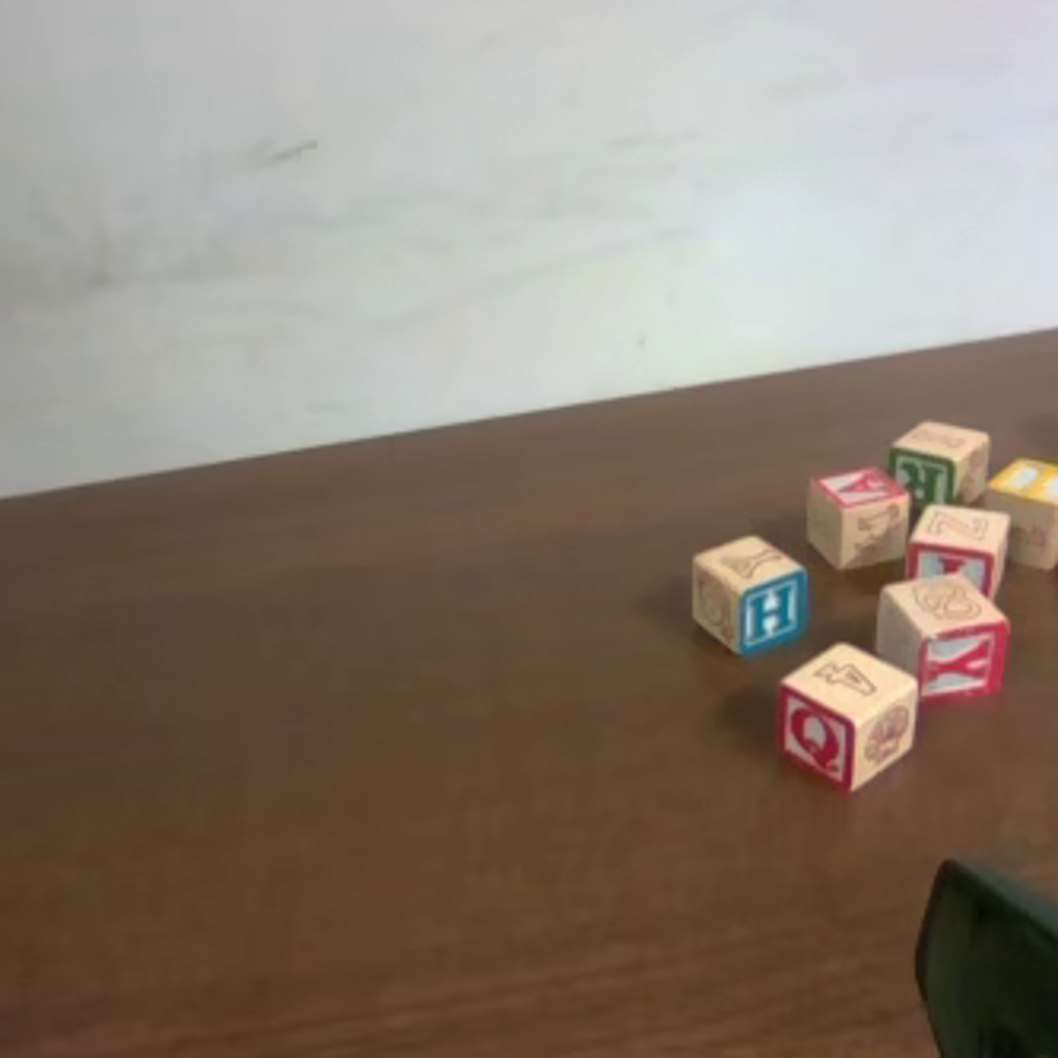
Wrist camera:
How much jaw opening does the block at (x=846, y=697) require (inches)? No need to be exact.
About 2 inches across.

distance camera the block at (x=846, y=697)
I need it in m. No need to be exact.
Its depth is about 0.32 meters.

